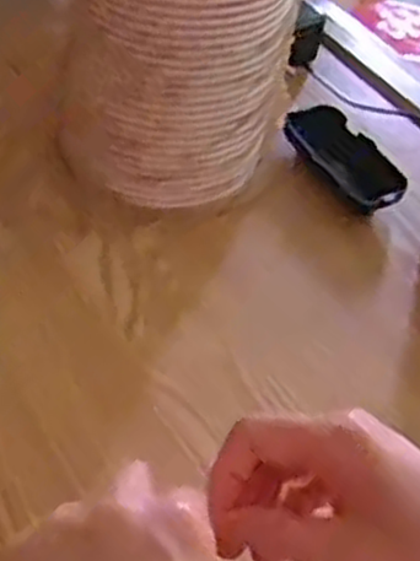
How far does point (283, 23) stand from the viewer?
23.95 inches

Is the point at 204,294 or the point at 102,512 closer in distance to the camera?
the point at 102,512

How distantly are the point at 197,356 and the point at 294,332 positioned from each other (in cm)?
7.1

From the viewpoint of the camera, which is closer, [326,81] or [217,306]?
[217,306]

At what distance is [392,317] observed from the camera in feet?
2.165

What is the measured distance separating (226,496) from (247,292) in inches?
11.22

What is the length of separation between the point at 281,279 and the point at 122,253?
11.6 cm

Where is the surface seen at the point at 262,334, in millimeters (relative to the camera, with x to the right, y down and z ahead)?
(35, 36, 648)

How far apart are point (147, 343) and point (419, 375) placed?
180 mm

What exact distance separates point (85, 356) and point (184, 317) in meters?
0.076

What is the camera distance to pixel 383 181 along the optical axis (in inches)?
27.64

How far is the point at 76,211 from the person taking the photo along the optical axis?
66.0 cm

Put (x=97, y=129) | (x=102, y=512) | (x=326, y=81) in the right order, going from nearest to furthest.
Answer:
(x=102, y=512) < (x=97, y=129) < (x=326, y=81)

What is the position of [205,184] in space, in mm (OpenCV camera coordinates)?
(-3, -70, 667)

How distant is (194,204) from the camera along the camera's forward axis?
0.678 meters

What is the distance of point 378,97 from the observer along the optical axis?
2.598ft

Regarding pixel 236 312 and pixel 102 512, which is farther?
pixel 236 312

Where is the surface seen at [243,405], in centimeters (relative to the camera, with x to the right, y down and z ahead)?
(2.1, 8.0, 61.3)

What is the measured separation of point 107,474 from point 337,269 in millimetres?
225

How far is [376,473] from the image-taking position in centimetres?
38.8

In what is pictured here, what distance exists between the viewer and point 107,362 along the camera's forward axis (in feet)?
2.017

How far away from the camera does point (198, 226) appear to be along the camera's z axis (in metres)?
0.680

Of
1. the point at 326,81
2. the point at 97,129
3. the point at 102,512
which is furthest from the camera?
the point at 326,81
